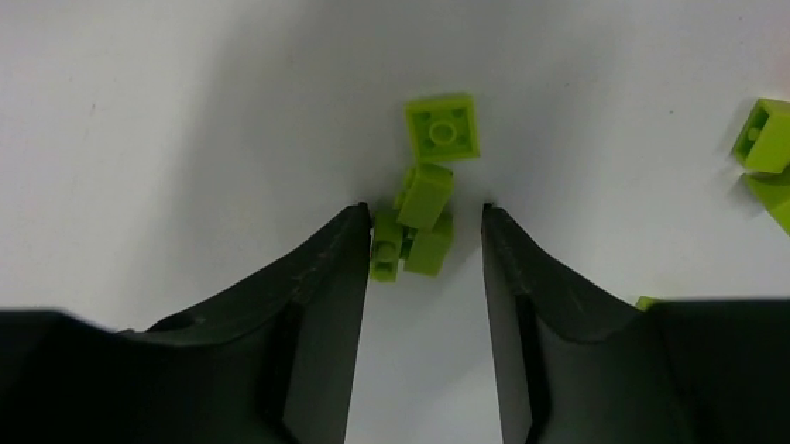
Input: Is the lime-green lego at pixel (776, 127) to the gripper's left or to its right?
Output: The answer is right.
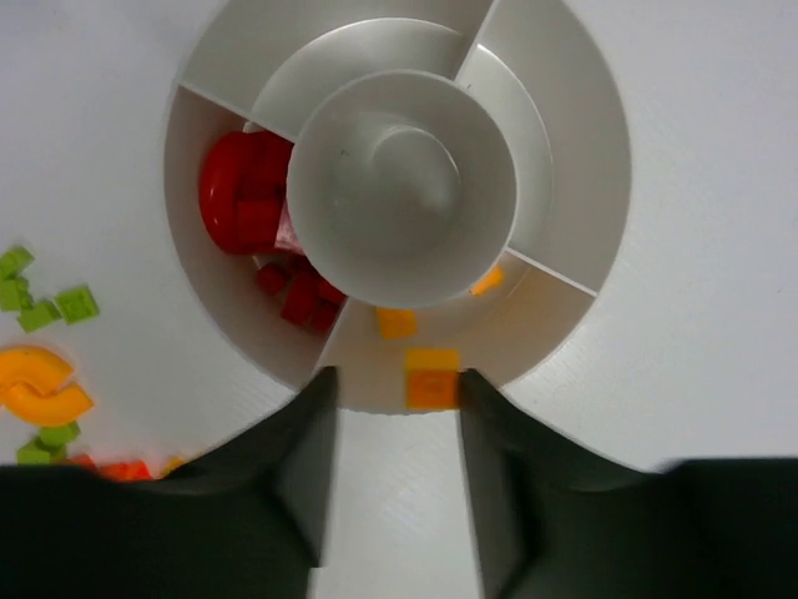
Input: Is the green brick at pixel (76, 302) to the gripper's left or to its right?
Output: The answer is left.
